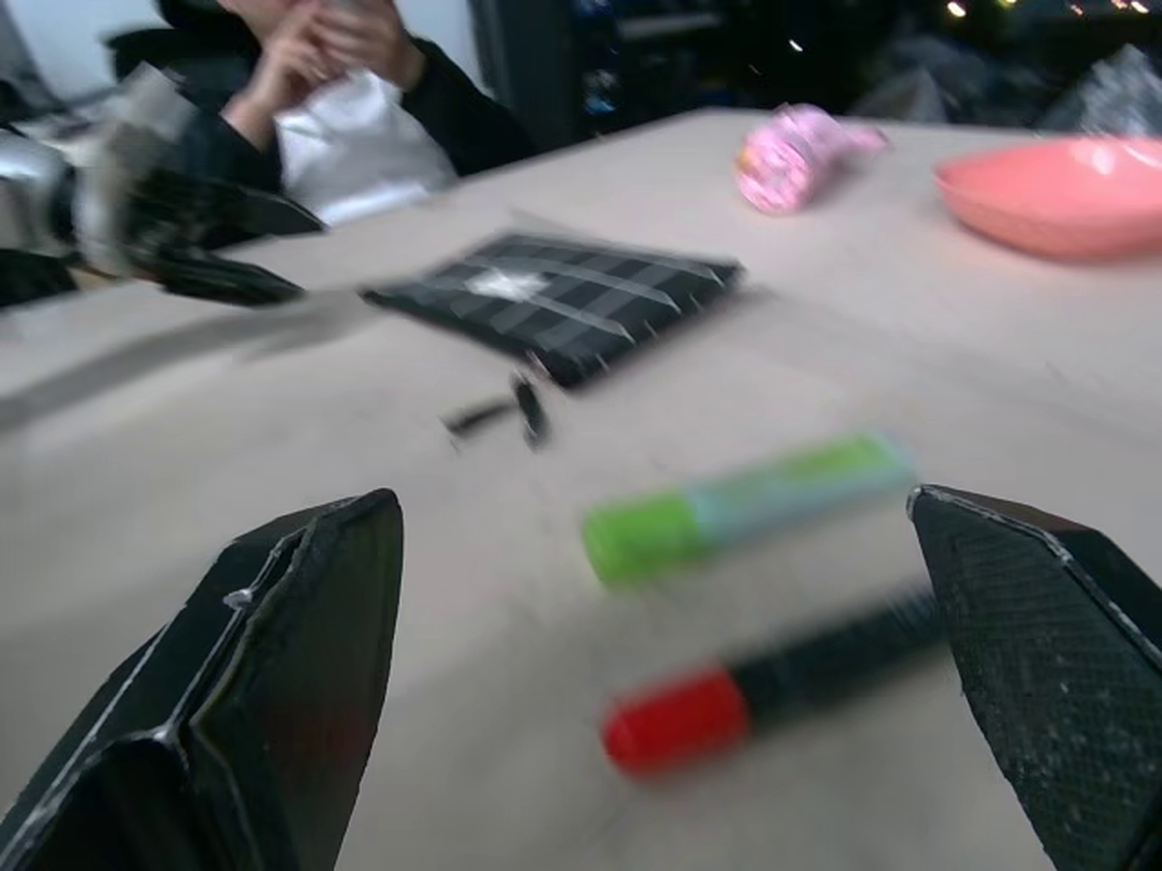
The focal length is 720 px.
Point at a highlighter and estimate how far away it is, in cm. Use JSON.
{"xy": [736, 507], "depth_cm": 23.1}
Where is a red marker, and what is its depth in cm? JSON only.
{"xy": [761, 692], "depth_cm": 17.4}
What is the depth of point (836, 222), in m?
0.47
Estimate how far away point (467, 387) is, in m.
0.36
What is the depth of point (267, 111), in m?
0.75
